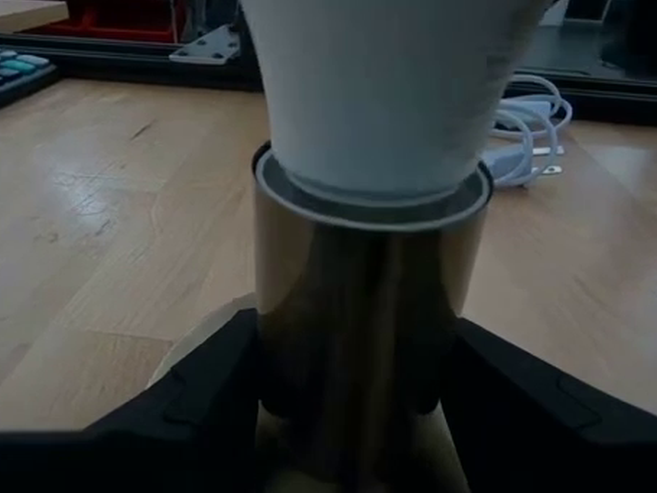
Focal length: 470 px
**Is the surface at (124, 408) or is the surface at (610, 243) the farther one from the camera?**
surface at (610, 243)

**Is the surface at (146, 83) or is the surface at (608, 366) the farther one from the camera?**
surface at (146, 83)

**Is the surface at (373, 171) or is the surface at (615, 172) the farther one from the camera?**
surface at (615, 172)

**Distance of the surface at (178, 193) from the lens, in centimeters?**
23.3

